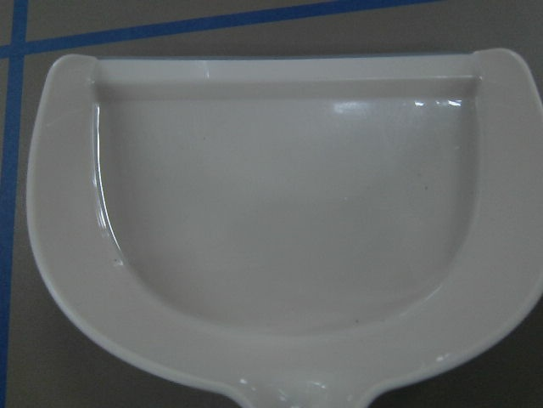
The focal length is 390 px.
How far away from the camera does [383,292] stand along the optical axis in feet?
0.678

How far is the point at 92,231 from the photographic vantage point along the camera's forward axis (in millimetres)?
218

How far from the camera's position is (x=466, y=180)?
22.1 cm

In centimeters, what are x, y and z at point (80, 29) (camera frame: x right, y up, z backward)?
(-12.8, 11.8, -26.3)

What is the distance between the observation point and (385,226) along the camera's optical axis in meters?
0.215

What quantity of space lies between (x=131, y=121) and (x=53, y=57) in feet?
0.261

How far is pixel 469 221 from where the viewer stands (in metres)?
0.215

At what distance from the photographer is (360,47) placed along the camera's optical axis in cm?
24.4

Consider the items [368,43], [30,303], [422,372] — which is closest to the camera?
[422,372]

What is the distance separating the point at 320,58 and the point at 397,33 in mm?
52

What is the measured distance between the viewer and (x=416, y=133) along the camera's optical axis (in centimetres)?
22.6

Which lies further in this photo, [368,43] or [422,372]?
[368,43]

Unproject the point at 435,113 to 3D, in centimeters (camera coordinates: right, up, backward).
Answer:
(9.5, 5.4, -22.9)

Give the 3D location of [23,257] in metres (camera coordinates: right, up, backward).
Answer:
(-0.141, -0.029, -0.224)

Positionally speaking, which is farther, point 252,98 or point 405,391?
point 252,98

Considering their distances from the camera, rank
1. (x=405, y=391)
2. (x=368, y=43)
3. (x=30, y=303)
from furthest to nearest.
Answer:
(x=368, y=43) > (x=30, y=303) > (x=405, y=391)

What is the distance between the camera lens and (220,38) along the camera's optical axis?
0.251m

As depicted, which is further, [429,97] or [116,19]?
[116,19]

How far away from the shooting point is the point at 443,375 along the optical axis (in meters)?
0.196

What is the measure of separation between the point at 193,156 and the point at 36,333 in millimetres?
129

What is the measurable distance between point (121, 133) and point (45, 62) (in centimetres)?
8.1

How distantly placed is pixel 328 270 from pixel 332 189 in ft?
0.146

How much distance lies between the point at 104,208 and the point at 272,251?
0.327 feet
